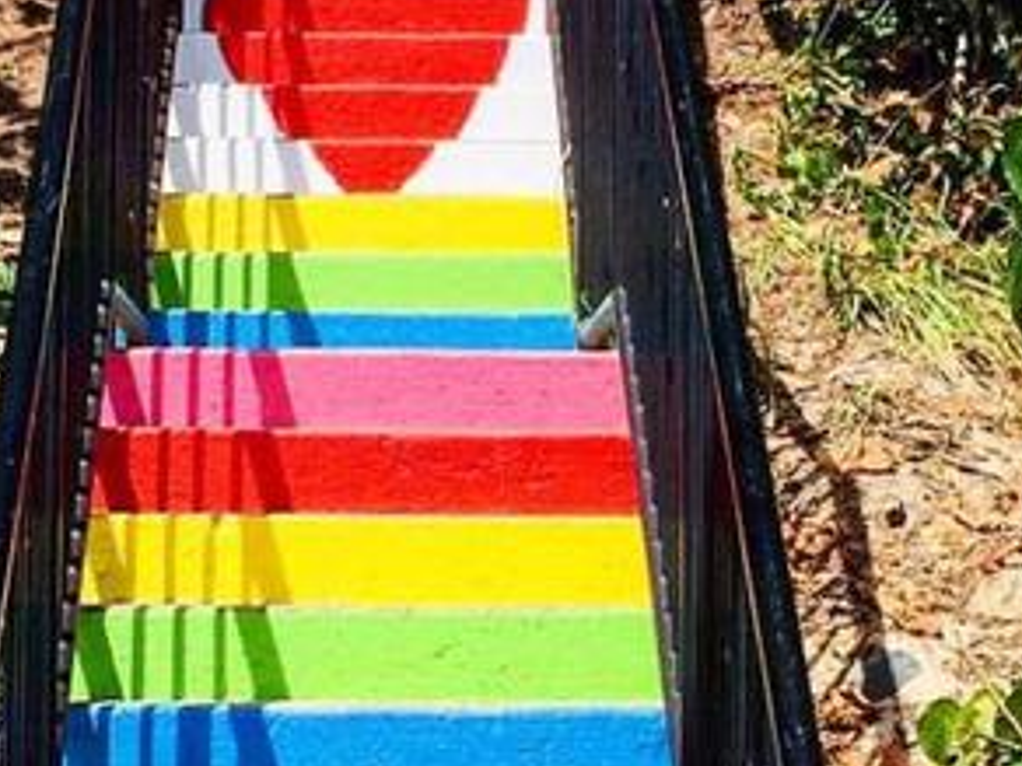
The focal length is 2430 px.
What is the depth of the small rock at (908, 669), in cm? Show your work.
Opposite edges: (861, 680), (955, 681)
Physical span: about 21.1 cm
Span in pixels = sqrt((955 - 861)^2 + (681 - 680)^2) = 94 px
Distance = focal length * physical span / span in pixels = 2430 * 21.1 / 94 = 545.5 cm
